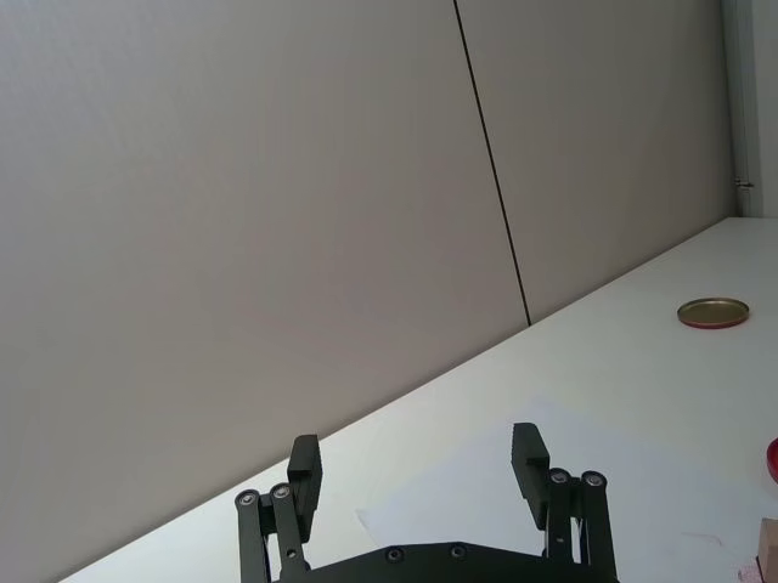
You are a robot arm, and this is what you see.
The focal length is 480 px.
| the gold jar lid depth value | 20.1 in. |
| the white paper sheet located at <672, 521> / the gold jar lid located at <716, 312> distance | 12.4 in. |
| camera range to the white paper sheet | 11.0 in. |
